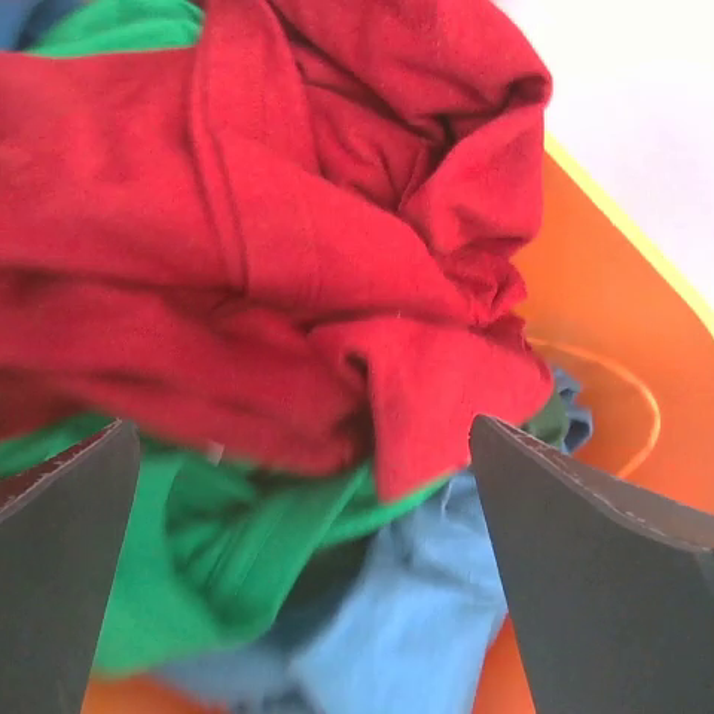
How far to go forward till I'm level with the red cloth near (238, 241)? Report lengths in millimeters. Digits only. Answer: 73
Compute the lateral displacement of the red cloth from the center of the fingertips. Report lengths in millimeters. Digits only. Positive means left. Answer: +22
Tell me the along-axis distance from the gripper's tips to the orange tub near (612, 313). Report lengths in millimeters. Digits only. Answer: 108
lateral offset of the orange tub near (612, 313) from the gripper fingers? Report lengths in millimeters. Digits only. Positive means left. Answer: -143
